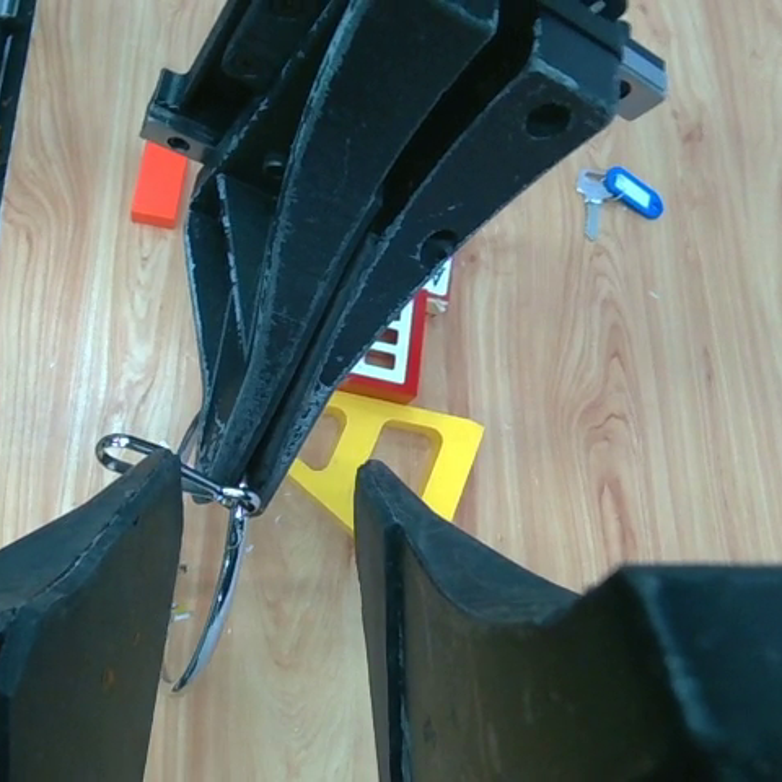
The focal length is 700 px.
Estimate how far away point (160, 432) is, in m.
0.365
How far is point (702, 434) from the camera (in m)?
0.437
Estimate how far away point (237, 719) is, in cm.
33.4
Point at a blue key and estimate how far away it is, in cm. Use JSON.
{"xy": [624, 186], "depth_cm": 47.4}
